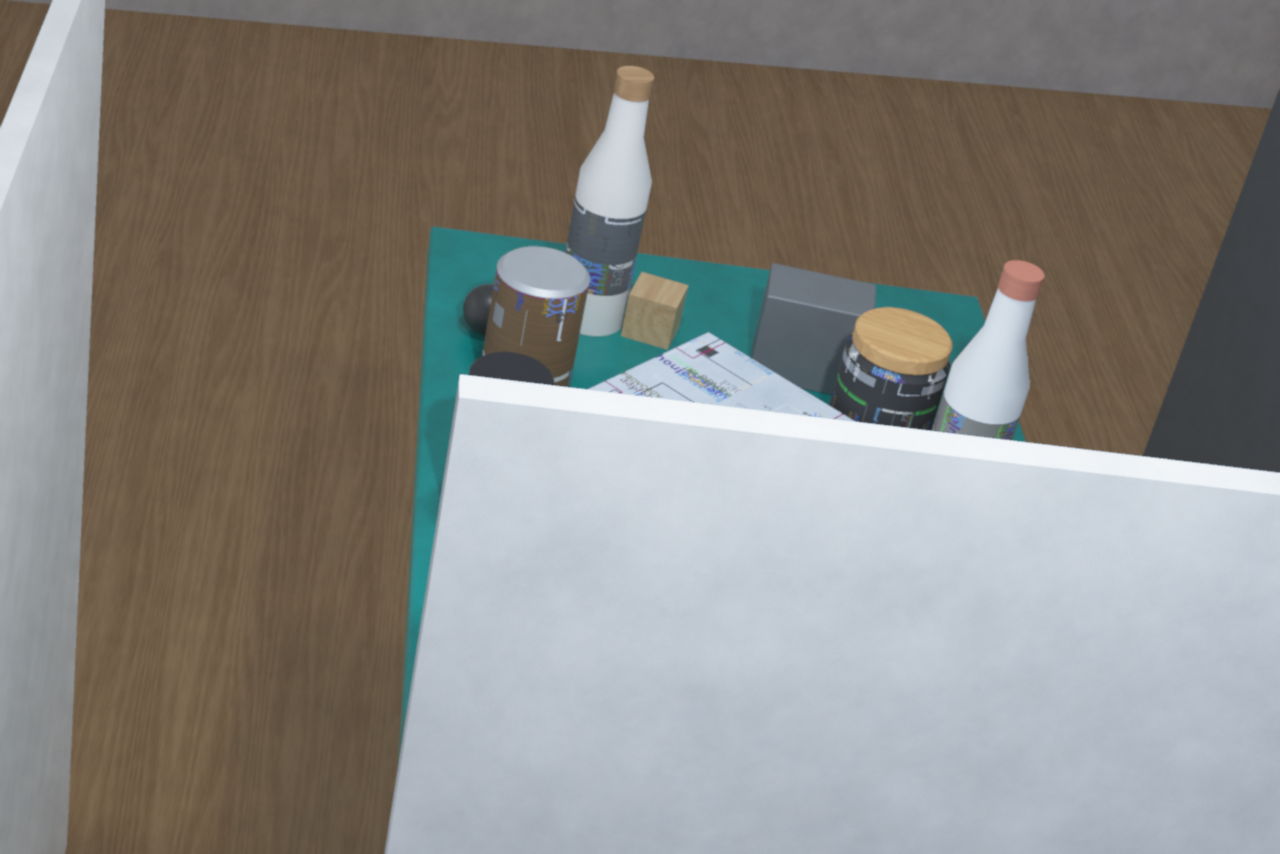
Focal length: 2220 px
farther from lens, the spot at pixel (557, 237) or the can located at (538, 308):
spot at pixel (557, 237)
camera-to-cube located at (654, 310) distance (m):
1.87
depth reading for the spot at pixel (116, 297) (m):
3.32
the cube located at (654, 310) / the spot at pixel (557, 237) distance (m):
1.86
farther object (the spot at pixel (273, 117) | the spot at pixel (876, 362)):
spot at pixel (273, 117)
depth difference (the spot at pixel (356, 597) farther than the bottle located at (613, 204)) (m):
1.03
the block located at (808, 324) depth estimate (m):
1.83
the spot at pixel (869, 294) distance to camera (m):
1.86
